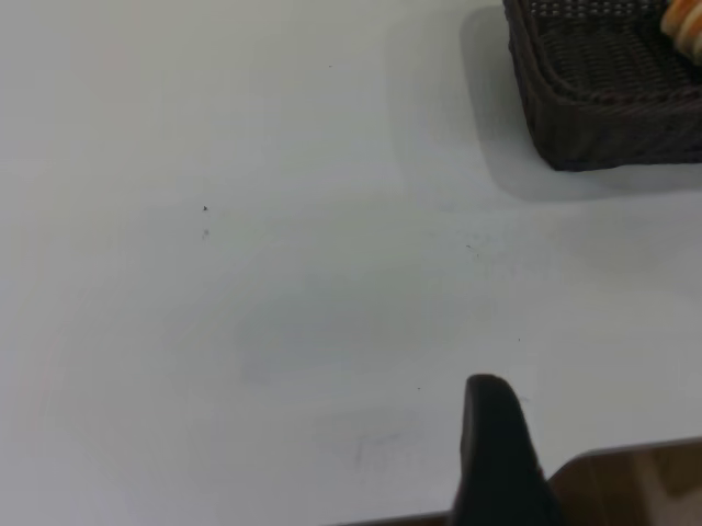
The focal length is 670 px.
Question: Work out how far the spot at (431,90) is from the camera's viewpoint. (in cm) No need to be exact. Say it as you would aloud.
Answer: Fifty-five centimetres

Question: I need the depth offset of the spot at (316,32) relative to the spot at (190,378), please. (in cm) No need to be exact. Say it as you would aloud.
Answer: Fourteen centimetres

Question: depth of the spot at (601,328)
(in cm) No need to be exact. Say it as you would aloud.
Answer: Forty-five centimetres

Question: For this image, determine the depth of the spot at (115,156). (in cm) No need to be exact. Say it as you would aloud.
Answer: Fifty-two centimetres

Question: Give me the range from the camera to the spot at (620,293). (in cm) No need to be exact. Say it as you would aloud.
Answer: Forty-seven centimetres

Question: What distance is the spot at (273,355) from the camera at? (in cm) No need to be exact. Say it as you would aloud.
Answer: Forty-five centimetres

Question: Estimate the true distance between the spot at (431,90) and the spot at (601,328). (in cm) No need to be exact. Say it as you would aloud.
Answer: Twenty-three centimetres

